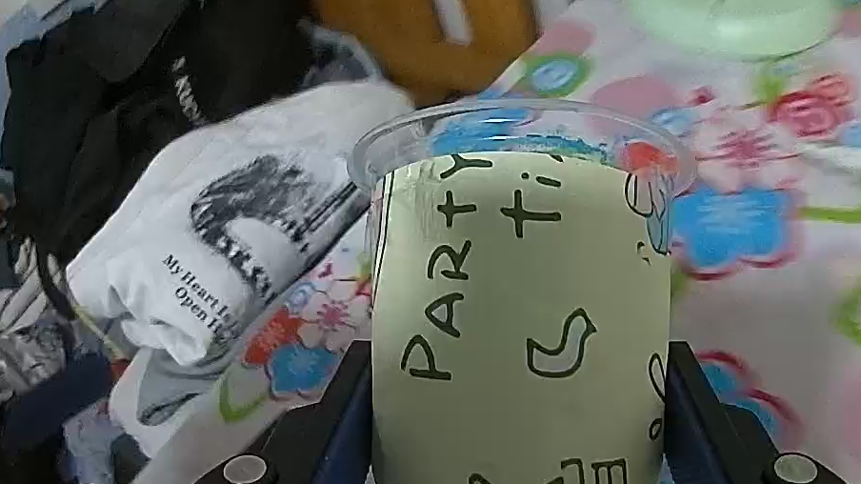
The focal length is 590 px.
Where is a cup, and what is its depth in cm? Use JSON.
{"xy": [520, 221], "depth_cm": 9.6}
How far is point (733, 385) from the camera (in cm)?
23.5
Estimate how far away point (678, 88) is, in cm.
36.9
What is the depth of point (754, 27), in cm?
37.8
